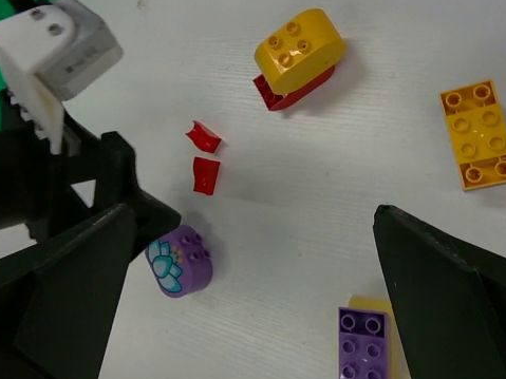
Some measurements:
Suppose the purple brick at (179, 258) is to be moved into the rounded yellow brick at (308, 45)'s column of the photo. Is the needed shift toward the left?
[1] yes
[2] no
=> [2] no
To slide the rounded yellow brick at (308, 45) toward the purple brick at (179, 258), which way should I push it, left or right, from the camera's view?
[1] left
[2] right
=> [1] left
